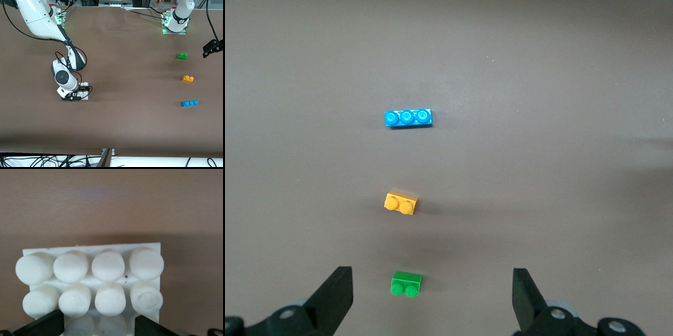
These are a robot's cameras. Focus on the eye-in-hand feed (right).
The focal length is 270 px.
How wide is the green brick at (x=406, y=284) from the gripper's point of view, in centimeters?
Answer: 6.5
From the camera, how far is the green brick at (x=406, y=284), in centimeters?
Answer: 58.4
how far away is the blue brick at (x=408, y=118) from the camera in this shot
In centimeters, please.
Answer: 54.0
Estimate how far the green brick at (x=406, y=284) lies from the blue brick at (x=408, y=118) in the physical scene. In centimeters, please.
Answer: 35.2
